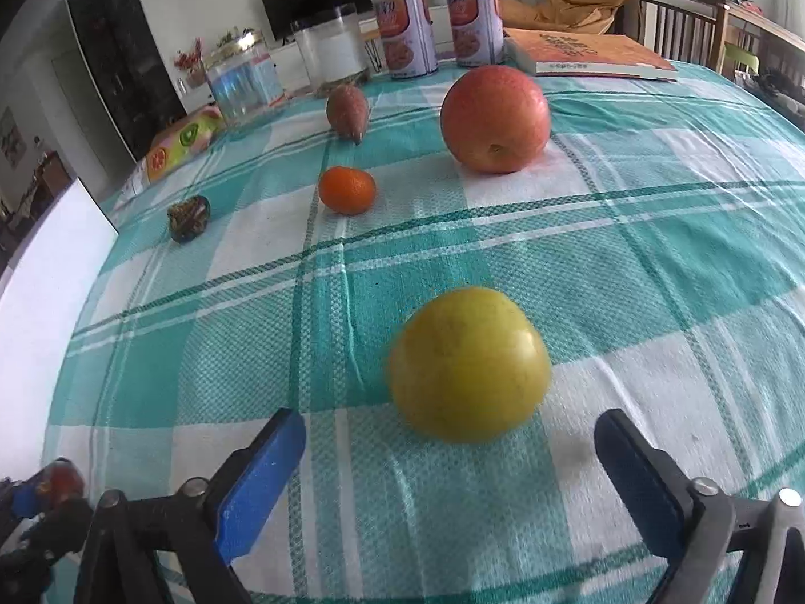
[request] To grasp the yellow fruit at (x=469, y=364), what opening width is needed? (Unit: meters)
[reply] It's about 0.050 meters across.
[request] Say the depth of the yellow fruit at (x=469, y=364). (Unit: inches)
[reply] Around 3.7 inches.
